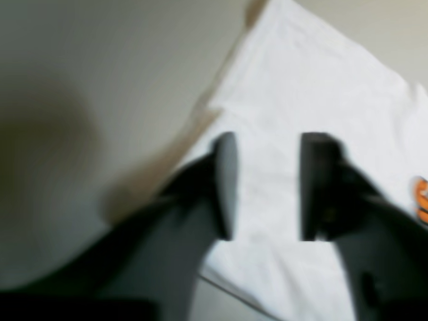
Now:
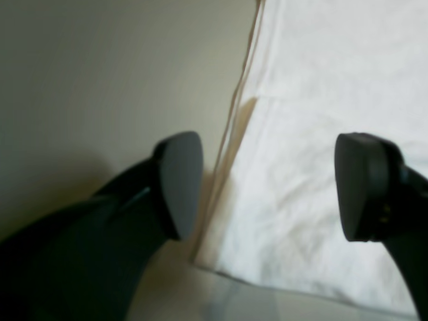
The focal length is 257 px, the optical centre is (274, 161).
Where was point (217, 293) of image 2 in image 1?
out of view
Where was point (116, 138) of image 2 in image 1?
[27, 190]
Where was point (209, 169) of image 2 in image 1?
hidden
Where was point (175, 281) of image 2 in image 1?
out of view
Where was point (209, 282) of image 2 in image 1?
out of view
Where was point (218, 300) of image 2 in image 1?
out of view
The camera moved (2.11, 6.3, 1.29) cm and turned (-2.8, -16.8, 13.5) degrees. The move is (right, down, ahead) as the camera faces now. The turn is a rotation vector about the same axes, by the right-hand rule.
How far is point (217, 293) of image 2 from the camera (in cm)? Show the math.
Same point in image 1: out of view, so can't triangulate
Estimated depth ≈ 17.8 cm
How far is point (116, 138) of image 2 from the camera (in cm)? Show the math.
Same point in image 1: (27, 190)
Lens distortion: too large to triangulate
Estimated depth ≈ 20.8 cm
